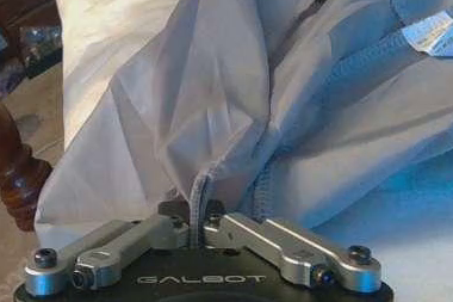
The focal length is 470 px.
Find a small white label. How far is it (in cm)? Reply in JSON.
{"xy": [439, 35], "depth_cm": 24.5}
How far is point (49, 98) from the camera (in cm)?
251.5
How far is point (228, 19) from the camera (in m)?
0.302
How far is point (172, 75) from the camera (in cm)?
29.3
